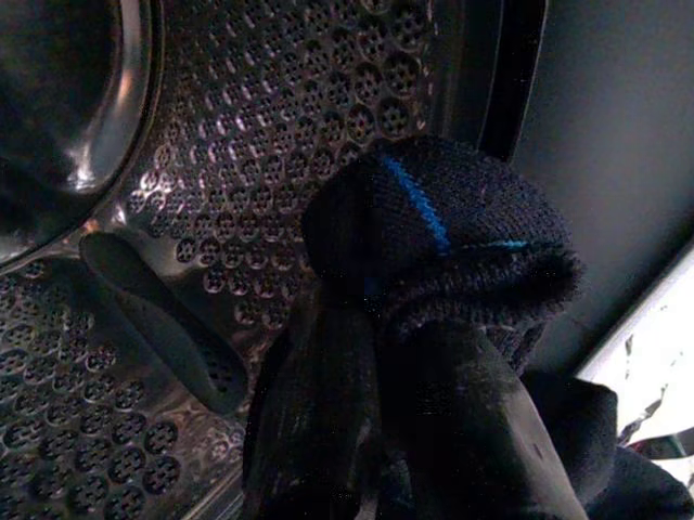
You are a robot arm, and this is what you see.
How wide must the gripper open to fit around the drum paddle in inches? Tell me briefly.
Around 1.6 inches across.
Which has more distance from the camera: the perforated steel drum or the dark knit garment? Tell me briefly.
Farther: the perforated steel drum
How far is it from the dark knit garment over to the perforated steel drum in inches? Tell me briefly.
My estimate is 14.1 inches.
